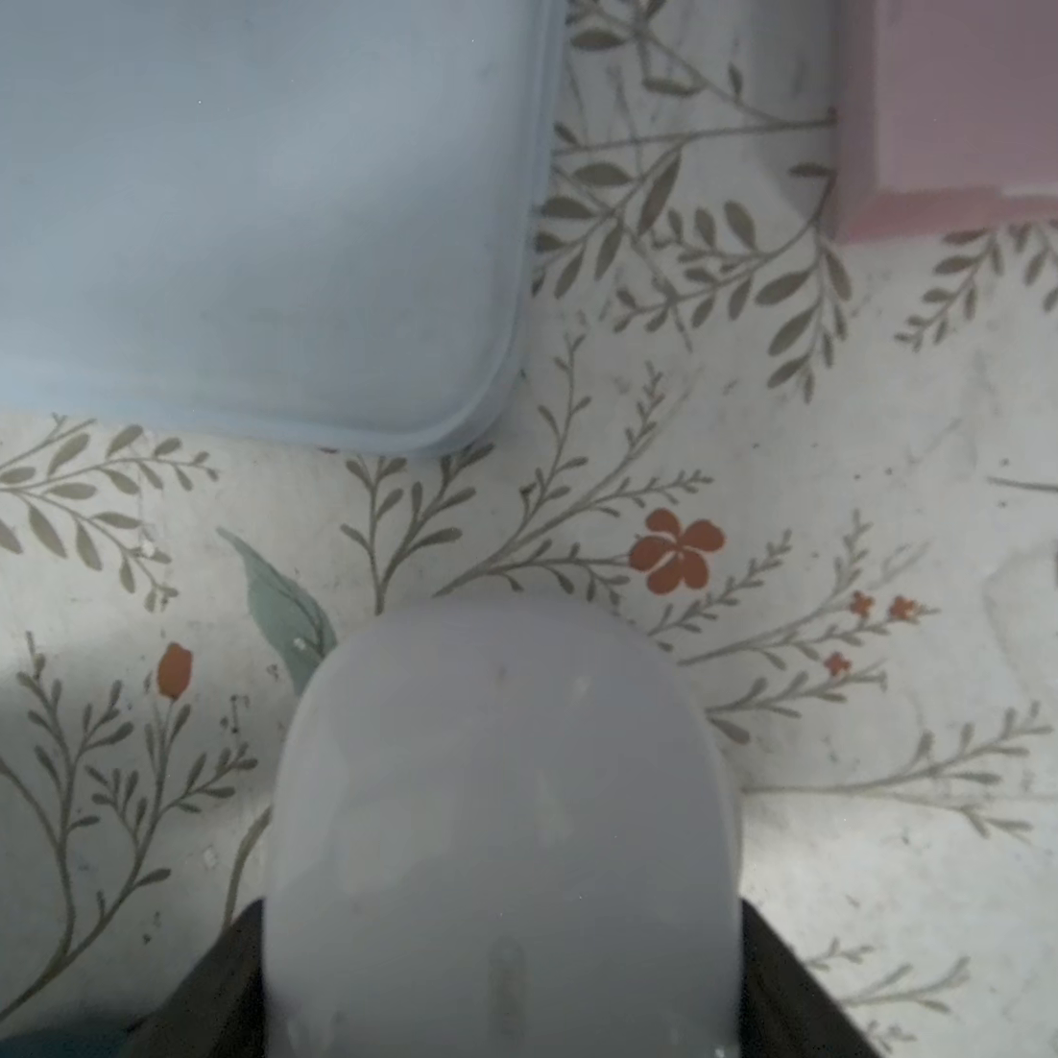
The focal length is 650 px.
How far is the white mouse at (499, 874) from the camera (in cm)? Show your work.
Physical size ≈ 5.5 cm
Edges: (268, 874), (737, 874)
Size in the image = 737 − 268 = 469 px
Depth = focal length × physical size ÷ size in the image = 650 × 5.5 ÷ 469 = 7.6 cm
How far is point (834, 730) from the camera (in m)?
0.113
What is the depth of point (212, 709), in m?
0.122
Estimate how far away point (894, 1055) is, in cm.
12.0
